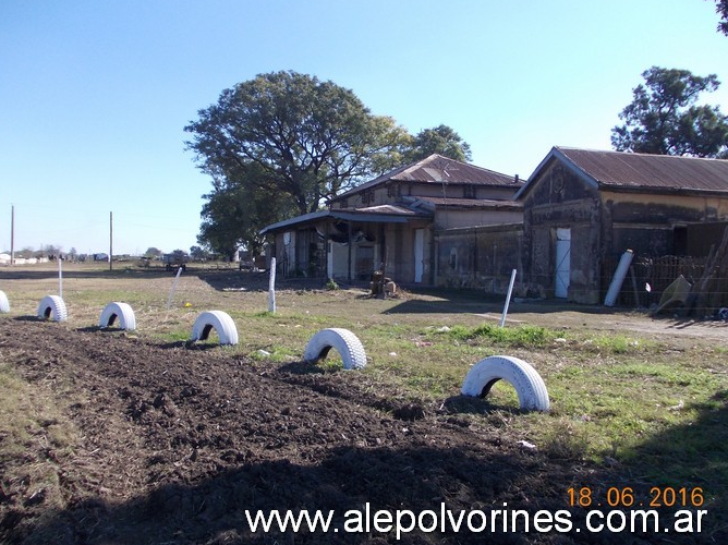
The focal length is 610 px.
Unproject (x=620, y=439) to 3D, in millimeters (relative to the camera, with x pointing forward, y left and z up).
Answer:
(4832, -2039, -1330)

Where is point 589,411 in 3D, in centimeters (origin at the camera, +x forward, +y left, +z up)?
(570, -211, -130)

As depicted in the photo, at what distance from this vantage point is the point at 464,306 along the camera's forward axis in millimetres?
17580

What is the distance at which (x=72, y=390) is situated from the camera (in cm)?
684

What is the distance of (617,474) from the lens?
4109 millimetres

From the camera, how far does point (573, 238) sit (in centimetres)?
1931

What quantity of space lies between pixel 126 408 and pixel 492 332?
6.39 m

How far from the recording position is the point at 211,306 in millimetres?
16366

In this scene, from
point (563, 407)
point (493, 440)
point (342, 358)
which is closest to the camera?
point (493, 440)

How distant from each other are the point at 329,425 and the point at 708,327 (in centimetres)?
1061

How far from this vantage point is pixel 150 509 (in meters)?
3.83

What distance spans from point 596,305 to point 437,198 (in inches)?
605

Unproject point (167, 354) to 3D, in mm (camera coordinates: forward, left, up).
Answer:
(8700, 2841, -1188)

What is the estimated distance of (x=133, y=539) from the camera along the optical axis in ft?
11.4

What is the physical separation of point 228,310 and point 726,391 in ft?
36.9

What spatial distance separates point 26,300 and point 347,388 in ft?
51.9

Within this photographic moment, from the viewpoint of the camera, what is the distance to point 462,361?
27.0 ft

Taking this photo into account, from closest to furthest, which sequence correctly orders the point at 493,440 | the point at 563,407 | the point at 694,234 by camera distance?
1. the point at 493,440
2. the point at 563,407
3. the point at 694,234

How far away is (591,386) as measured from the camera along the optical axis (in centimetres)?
681

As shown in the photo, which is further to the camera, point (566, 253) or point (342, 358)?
point (566, 253)

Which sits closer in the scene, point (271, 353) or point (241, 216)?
point (271, 353)

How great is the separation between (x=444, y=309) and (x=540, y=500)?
13266 millimetres

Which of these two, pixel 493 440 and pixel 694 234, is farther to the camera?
pixel 694 234
